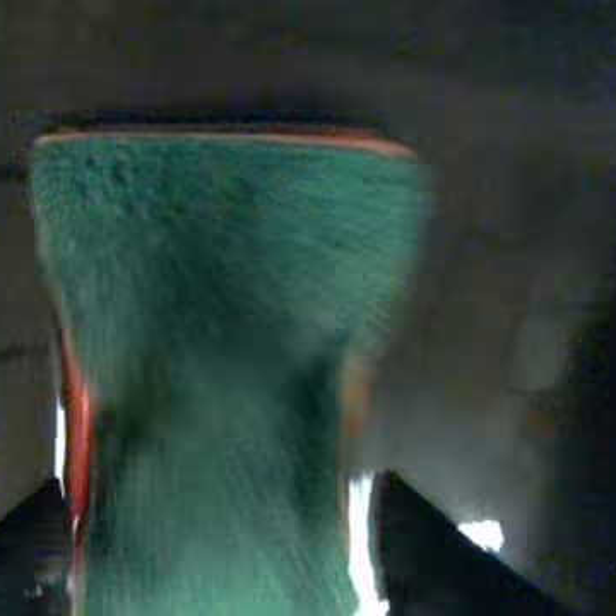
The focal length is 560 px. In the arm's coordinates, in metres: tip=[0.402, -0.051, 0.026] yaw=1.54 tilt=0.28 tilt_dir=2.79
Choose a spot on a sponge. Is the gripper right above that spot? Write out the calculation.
Sponge: pixel (226, 343)
Going straight down, the gripper lands at: (219, 482)
Gap right in the picture ≈ 0.001 m
Gap up in the picture ≈ 0.026 m
Picture right, in the arm's axes = (cos(yaw), sin(yaw)) = (cos(1.54), sin(1.54)) = (0.031, 1.000)
Picture up, in the arm's axes = (-sin(yaw), cos(yaw)) = (-1.000, 0.031)
Move = gap right × picture right + gap up × picture up = 0.001 × (0.031, 1.000) + 0.026 × (-1.000, 0.031) = (-0.026, 0.002) m
Goal = tip + move = (0.402, -0.051) + (-0.026, 0.002) = (0.376, -0.049) m
Length of the move = √((-0.026)² + 0.002²) = 0.026 m
Lined up (within 0.02 m)? 0.026 ≥ 0.02, so no
